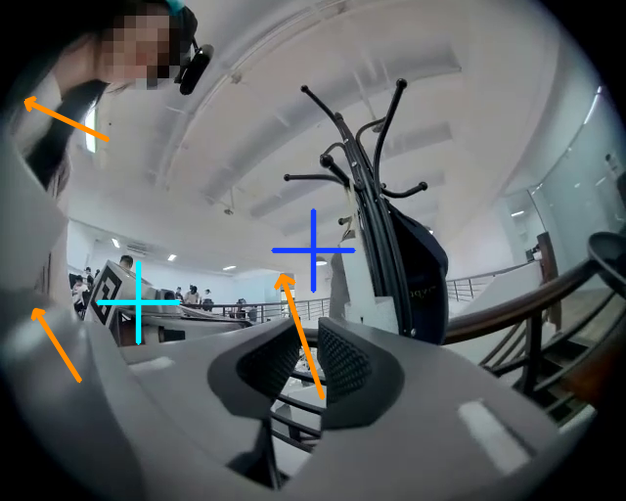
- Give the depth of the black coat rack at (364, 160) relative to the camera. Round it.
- 1 foot
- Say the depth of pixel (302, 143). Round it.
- 7 feet
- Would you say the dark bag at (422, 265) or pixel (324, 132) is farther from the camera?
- pixel (324, 132)
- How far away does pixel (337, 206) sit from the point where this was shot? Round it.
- 13 feet
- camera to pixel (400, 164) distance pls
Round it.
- 9 feet
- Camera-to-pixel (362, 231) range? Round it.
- 1 foot
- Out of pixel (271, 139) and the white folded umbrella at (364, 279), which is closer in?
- the white folded umbrella at (364, 279)
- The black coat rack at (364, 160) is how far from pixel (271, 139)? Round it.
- 8 feet
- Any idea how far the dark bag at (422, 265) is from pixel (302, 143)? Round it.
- 9 feet
